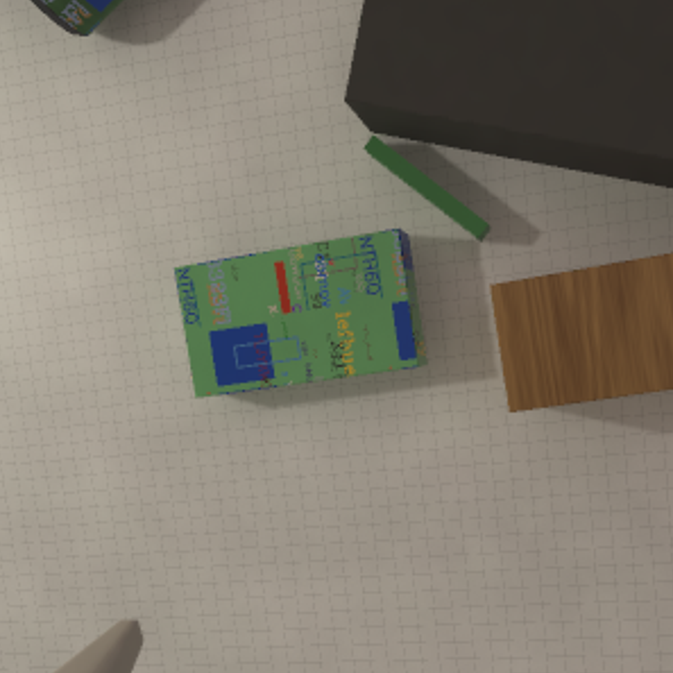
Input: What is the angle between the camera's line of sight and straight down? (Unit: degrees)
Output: 15
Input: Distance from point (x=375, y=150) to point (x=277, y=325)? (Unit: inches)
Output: 4
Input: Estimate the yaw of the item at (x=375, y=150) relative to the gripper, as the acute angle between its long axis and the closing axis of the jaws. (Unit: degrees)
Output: 39
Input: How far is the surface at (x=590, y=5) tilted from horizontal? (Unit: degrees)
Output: 0
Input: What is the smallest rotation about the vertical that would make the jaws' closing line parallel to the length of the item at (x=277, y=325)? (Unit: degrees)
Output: 8
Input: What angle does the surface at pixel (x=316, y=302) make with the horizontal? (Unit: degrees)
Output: 0
